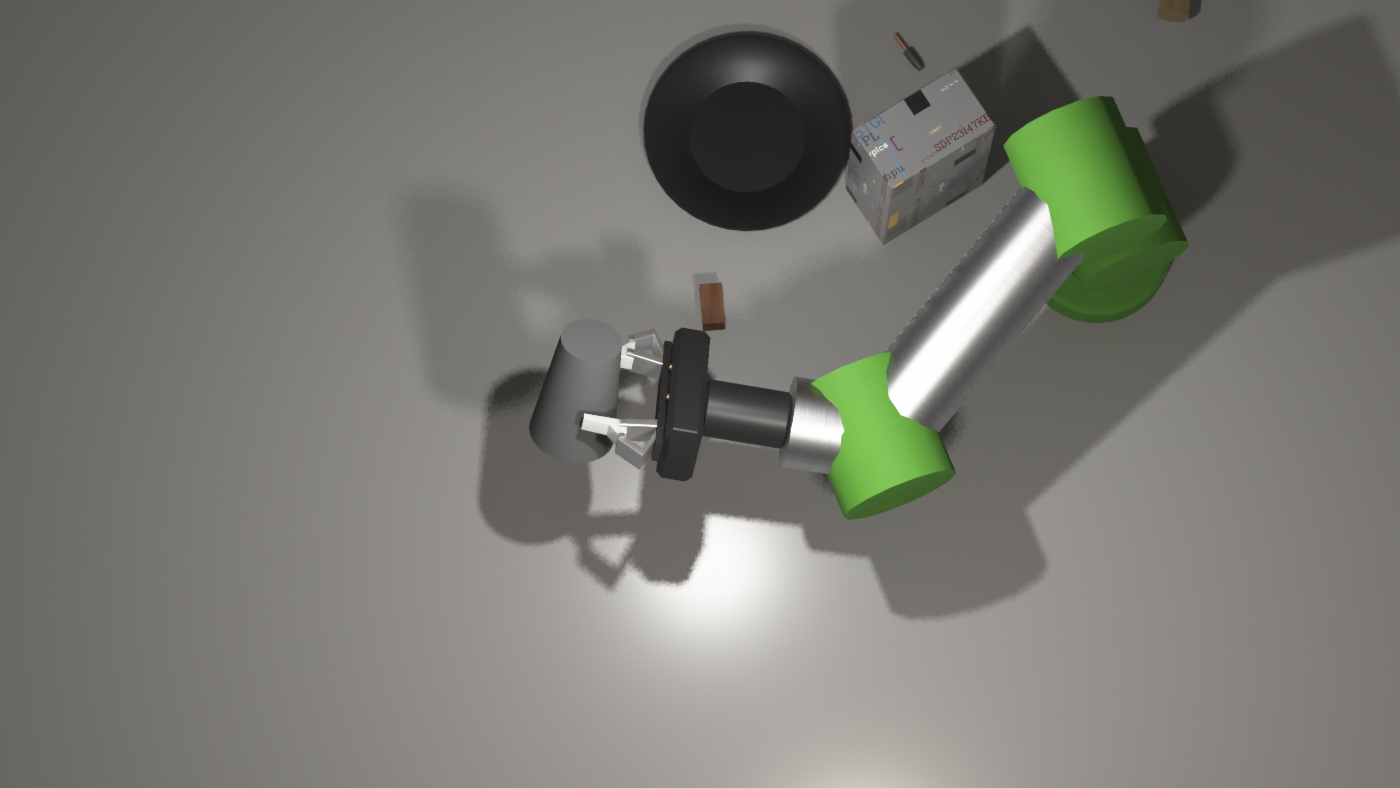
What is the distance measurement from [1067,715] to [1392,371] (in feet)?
1.316

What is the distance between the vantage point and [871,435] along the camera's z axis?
272.2 cm

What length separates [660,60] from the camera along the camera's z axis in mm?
3026

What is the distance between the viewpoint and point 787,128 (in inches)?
118.38

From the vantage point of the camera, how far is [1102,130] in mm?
2707

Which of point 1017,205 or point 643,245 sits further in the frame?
point 643,245

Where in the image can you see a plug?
[909, 54]

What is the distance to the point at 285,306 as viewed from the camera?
9.773ft

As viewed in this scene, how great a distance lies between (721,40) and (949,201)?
23.9cm

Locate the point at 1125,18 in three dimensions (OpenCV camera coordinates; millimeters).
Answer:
(365, -322, 3031)

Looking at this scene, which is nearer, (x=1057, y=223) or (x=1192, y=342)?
(x=1057, y=223)

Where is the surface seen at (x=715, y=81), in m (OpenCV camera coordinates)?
(0.013, -0.266, 3.014)

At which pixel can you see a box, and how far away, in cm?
(919, 155), 283.2 cm

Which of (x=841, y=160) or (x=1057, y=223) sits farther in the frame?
(x=841, y=160)

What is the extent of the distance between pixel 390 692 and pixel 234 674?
0.129 metres

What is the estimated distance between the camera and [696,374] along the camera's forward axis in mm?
2743

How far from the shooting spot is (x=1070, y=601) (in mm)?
2914

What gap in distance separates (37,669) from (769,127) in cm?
76.1

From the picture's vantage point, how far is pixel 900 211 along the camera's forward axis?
2.912m
